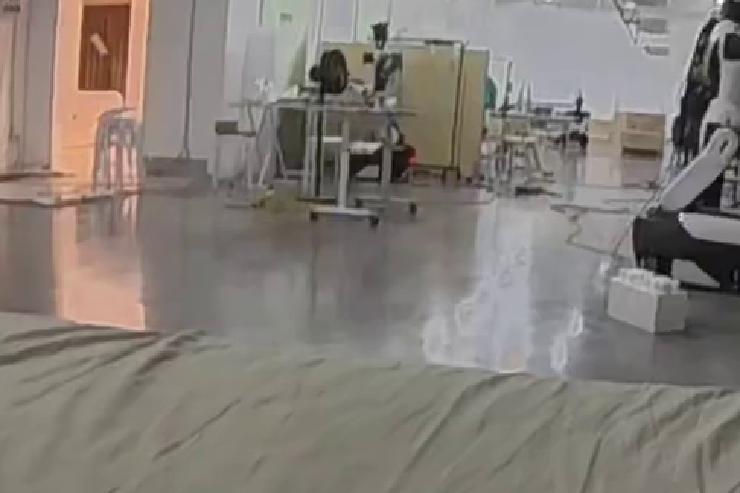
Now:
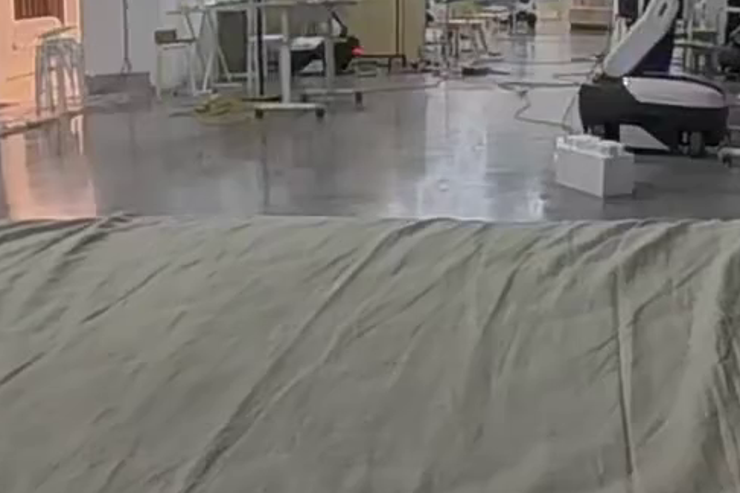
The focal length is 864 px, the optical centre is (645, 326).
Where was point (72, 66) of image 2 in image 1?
[131, 145]
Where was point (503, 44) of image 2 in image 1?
[555, 164]
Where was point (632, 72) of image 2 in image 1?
[688, 207]
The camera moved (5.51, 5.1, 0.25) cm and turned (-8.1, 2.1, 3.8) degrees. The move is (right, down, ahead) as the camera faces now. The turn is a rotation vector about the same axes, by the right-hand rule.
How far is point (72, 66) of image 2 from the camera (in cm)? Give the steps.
Same point in image 1: (131, 145)
Lens distortion: too large to triangulate
Depth ≈ 554.6 cm
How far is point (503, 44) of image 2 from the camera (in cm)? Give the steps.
Same point in image 1: (555, 164)
Lens distortion: too large to triangulate
Depth ≈ 677.4 cm
